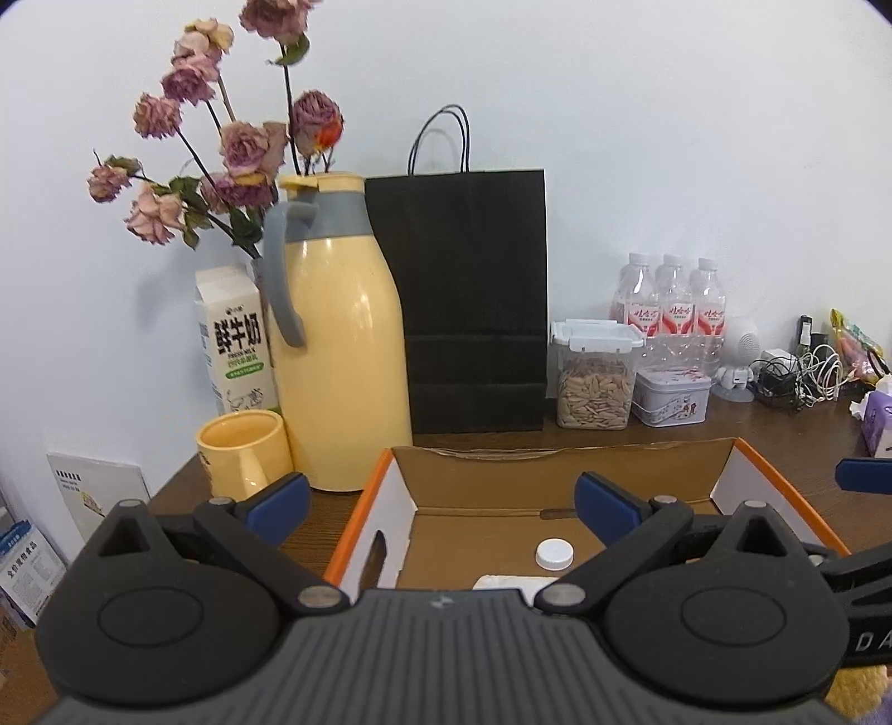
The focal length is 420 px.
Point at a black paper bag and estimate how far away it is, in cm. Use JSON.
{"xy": [463, 240], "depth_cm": 47.8}
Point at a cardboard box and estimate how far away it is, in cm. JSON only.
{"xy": [438, 520], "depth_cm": 35.8}
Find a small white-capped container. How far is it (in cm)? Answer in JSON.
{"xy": [667, 396], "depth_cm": 49.8}
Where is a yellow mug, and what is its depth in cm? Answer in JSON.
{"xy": [243, 449], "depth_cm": 34.3}
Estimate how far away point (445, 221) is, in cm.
47.5
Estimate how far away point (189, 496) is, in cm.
38.9
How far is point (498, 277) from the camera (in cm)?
48.4
